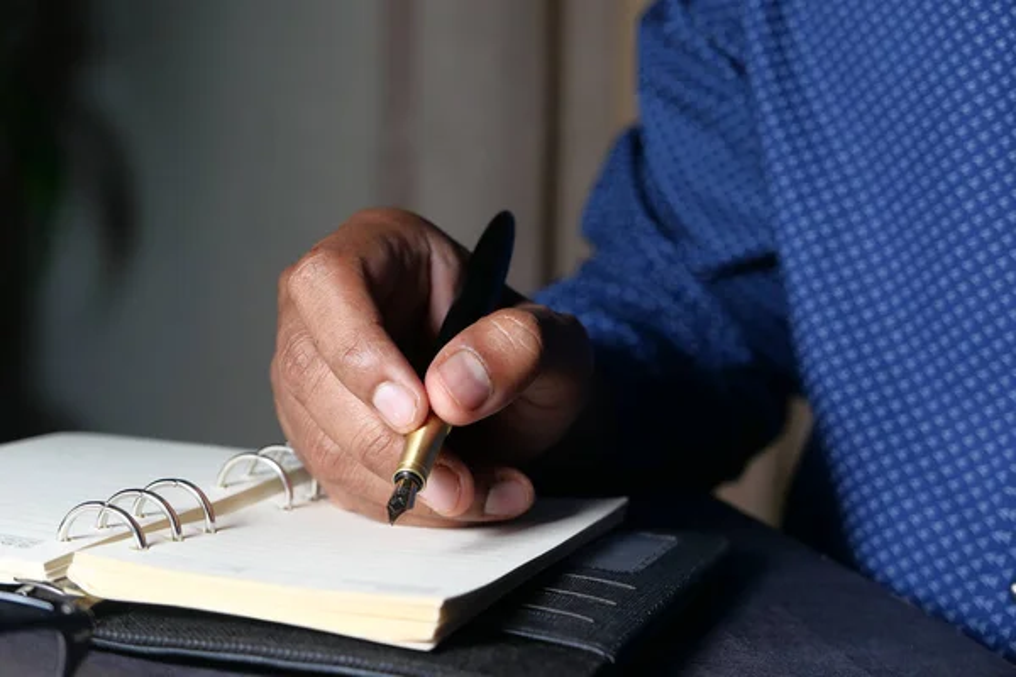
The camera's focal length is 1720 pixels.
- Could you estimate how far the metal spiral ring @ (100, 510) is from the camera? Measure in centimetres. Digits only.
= 49.6
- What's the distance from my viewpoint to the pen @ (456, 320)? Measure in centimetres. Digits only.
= 56.2
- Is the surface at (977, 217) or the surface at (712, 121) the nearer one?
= surface at (977, 217)
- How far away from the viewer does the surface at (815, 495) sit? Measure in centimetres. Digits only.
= 67.2
